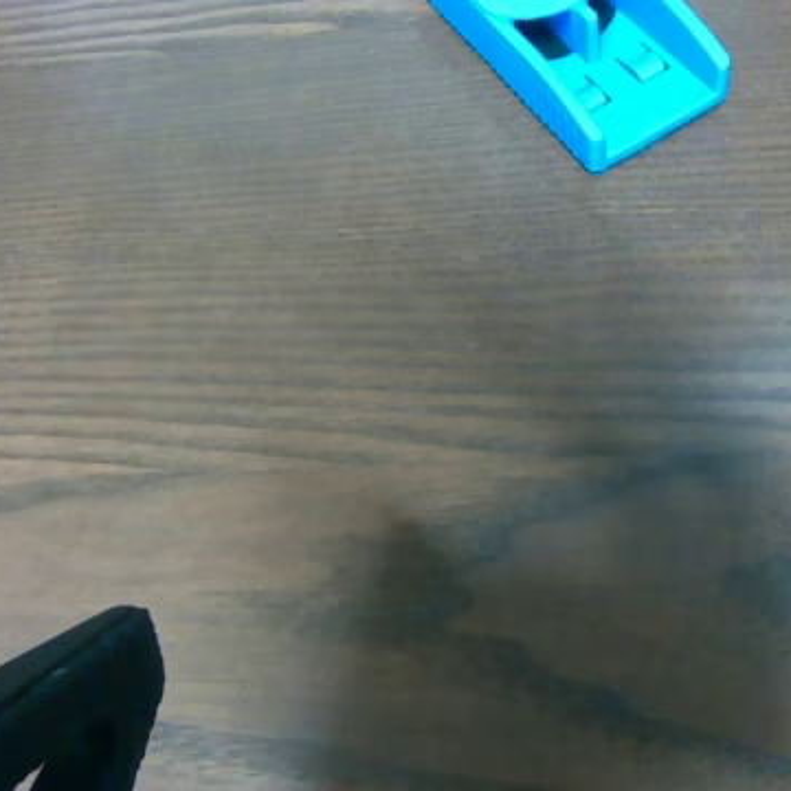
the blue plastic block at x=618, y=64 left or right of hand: Right.
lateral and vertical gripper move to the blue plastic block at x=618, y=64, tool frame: Right: 2 inches / up: 3 inches.
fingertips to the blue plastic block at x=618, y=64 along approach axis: 7 inches.
